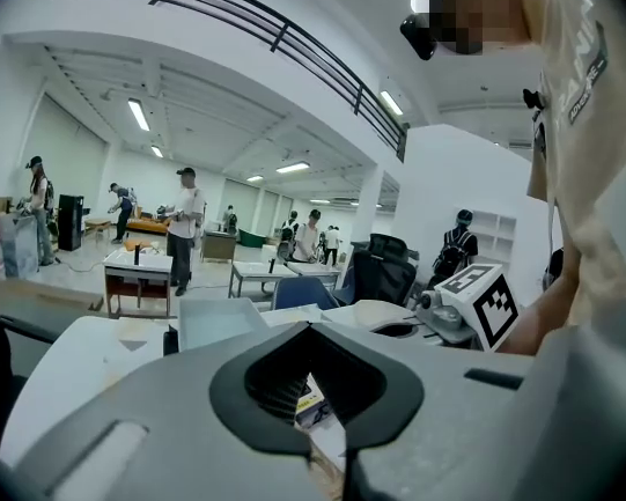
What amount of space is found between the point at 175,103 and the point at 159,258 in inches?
96.98

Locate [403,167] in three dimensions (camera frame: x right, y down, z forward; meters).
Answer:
(1.848, -1.679, 3.118)

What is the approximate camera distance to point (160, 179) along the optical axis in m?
3.965

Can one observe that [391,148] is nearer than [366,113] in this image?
No

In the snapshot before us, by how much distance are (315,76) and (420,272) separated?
3.477 meters

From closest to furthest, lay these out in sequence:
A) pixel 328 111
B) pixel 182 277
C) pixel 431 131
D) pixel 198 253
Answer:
pixel 328 111 → pixel 182 277 → pixel 431 131 → pixel 198 253

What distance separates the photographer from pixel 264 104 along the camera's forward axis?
6.194 feet

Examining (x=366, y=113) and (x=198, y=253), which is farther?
(x=198, y=253)

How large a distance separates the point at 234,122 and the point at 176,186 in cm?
339.3

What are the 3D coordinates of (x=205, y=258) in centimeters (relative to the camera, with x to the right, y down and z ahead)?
(-256.7, 22.0, 381.2)

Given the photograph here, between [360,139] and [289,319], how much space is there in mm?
2541

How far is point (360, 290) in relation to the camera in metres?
1.408

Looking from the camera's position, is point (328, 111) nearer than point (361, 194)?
Yes

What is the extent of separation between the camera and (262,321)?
339mm

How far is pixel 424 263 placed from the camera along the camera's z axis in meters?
2.801

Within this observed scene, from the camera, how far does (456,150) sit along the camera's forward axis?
2403 millimetres

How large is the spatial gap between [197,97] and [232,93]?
641 millimetres

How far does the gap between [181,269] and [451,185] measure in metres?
4.581

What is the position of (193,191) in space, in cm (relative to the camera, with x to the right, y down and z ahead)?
(-164.3, -79.5, 205.8)

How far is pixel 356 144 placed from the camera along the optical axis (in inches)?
85.72

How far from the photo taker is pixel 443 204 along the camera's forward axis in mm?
2599

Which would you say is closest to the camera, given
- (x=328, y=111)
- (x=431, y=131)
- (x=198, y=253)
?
(x=328, y=111)

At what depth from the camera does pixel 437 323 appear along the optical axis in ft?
0.517
